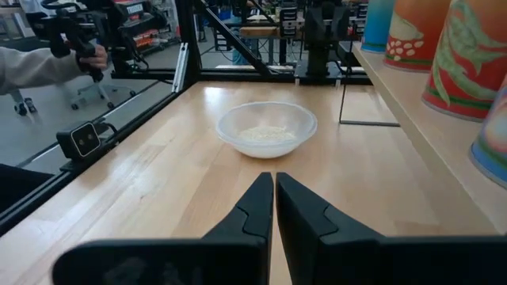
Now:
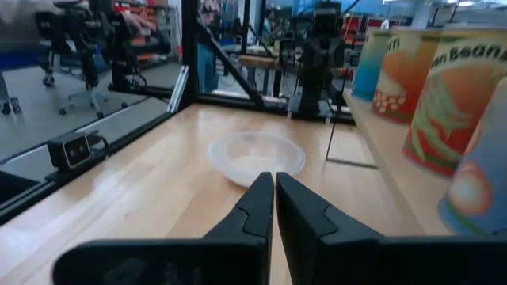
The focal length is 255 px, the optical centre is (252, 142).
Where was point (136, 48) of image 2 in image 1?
[131, 29]
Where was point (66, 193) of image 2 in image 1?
[82, 181]
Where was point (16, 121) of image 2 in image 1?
[33, 121]
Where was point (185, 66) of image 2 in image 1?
[185, 44]
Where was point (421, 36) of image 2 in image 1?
out of view
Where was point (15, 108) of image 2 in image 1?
[30, 108]
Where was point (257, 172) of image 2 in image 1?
[268, 142]
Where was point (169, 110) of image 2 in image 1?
[173, 90]
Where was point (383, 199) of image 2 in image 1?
[402, 157]
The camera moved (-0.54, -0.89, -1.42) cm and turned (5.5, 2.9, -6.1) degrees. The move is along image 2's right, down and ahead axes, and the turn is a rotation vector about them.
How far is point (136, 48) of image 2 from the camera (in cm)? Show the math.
In image 1: (131, 29)
Lens distortion: small
With the camera's turn undone = (131, 29) rotated by (-5.5, -2.9, 6.1) degrees = (131, 42)
Disparity in y = 42 - 48 = -6 px, too small to triangulate
Estimated depth ~ 81.3 cm
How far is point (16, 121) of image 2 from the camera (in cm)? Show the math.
In image 1: (33, 121)
Lens distortion: small
With the camera's turn undone = (33, 121) rotated by (-5.5, -2.9, 6.1) degrees = (14, 120)
Disparity in x = 14 - 16 = -2 px, too small to triangulate
Estimated depth ~ 247.4 cm
